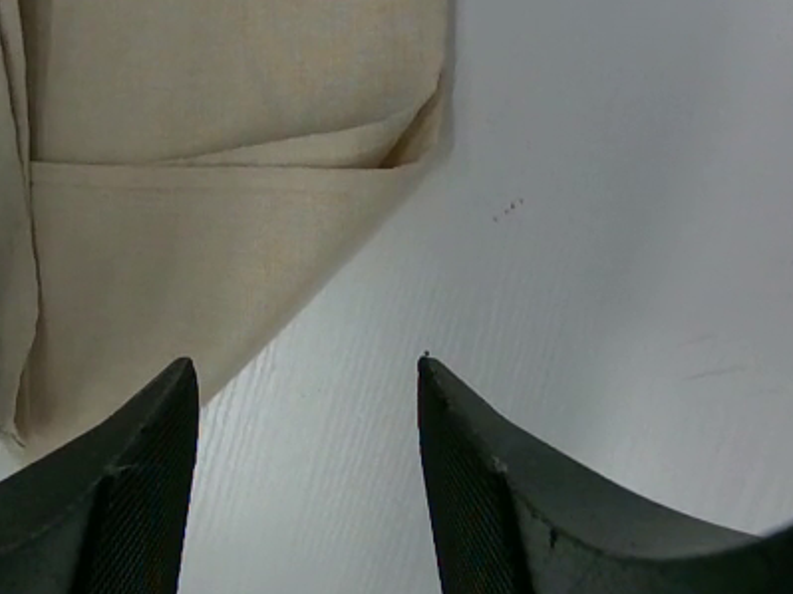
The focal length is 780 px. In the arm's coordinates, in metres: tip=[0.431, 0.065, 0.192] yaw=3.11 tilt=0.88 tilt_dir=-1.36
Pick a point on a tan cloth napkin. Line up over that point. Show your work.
Tan cloth napkin: pixel (148, 88)
Going straight down, the gripper lands at: (427, 298)
Offset right in the image ≈ -0.126 m
Offset up in the image ≈ 0.094 m
Image right, in the arm's axes = (cos(yaw), sin(yaw)) = (cos(3.11), sin(3.11)) = (-1.000, 0.032)
Image up, in the arm's axes = (-sin(yaw), cos(yaw)) = (-0.032, -1.000)
Move = offset right · image right + offset up · image up = -0.126 · (-1.000, 0.032) + 0.094 · (-0.032, -1.000) = (0.123, -0.098) m
Target = tip + move = (0.431, 0.065) + (0.123, -0.098) = (0.554, -0.033) m
Length of the move = √(0.123² + (-0.098)²) = 0.157 m
Lined up to begin with (within 0.02 m)? 0.157 ≥ 0.02, so no
